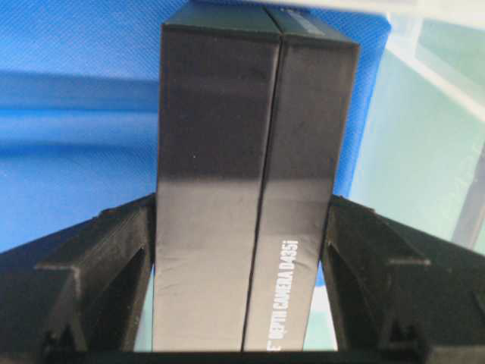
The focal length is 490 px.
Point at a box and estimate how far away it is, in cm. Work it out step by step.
Location: (251, 190)
Edge pixels: (157, 175), (334, 180)
Apparent size = √((334 - 157)² + (180 - 175)²) = 177 px
Actual size ≈ 4.8 cm
Depth = focal length × actual size / apparent size = 490 × 4.8 / 177 = 13.3 cm
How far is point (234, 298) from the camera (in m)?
0.153
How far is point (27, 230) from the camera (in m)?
0.253
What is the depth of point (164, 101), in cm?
12.2
